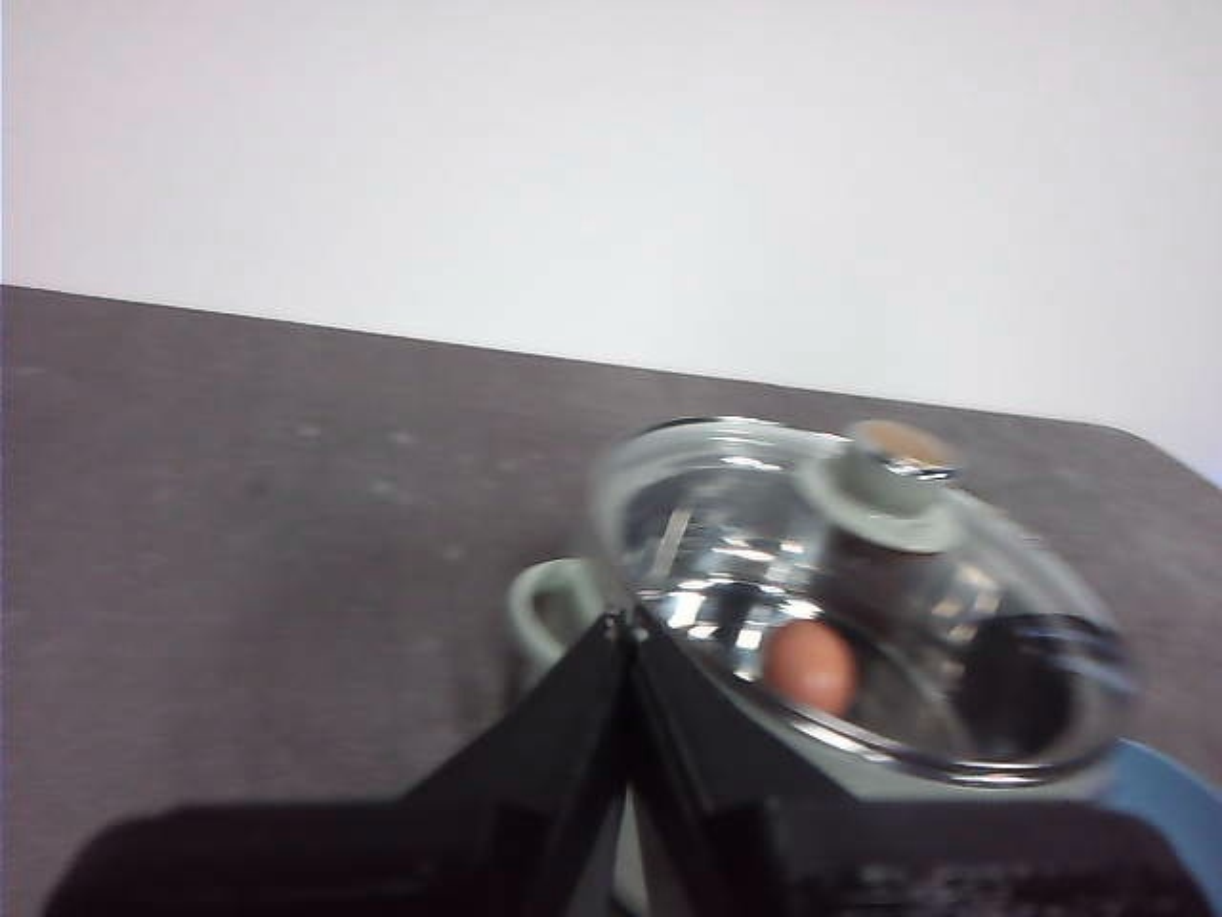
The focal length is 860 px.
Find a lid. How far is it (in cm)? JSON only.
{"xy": [745, 526], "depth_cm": 45.8}
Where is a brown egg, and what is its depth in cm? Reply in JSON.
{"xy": [808, 658], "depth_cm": 38.8}
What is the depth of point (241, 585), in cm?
45.9
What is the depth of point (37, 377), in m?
0.589
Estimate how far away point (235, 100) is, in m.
0.670
